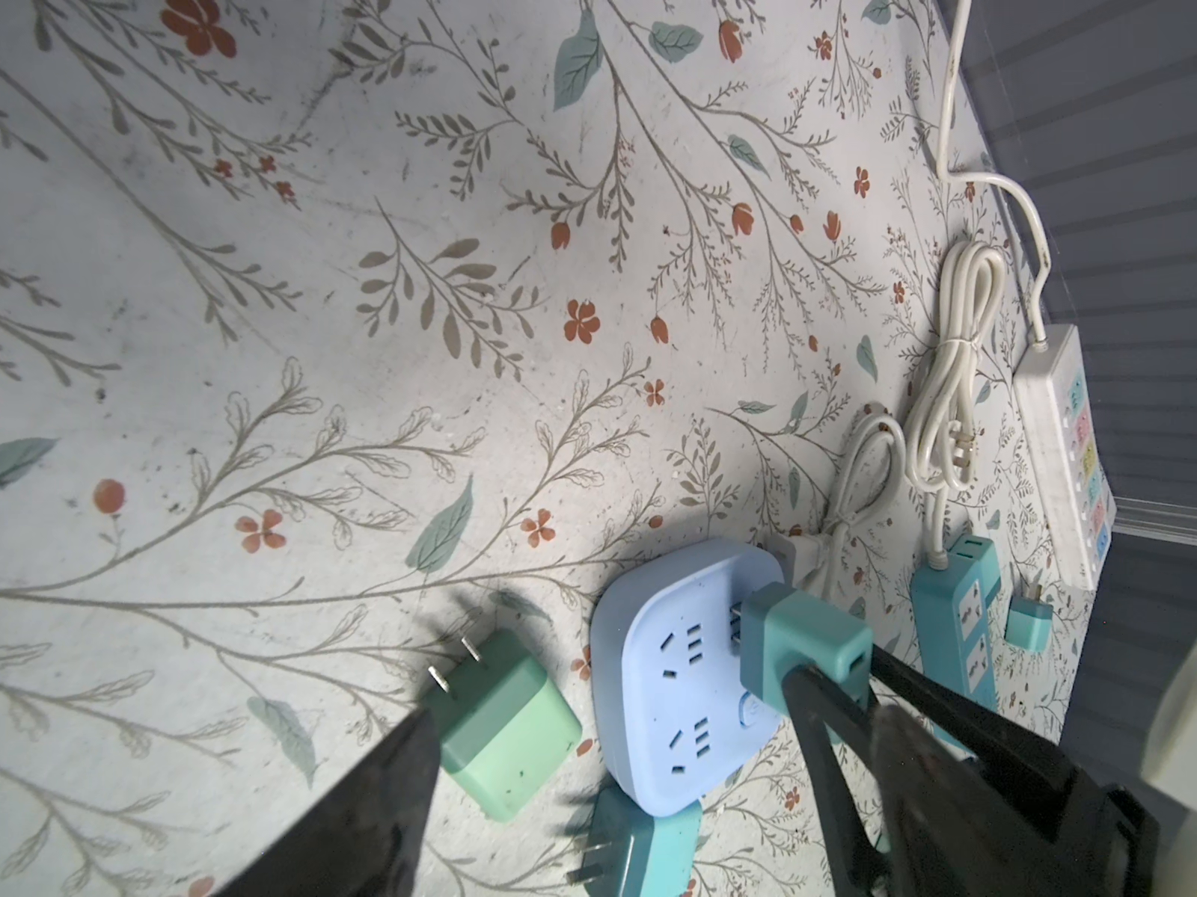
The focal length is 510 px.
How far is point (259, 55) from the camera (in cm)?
13.9
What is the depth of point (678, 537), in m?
0.24
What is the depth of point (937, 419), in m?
0.37
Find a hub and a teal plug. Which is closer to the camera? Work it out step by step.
Hub: pixel (675, 682), depth: about 21.0 cm
Teal plug: pixel (803, 645), depth: about 18.7 cm
Comparison: 18.7 < 21.0
Closer to the camera: teal plug
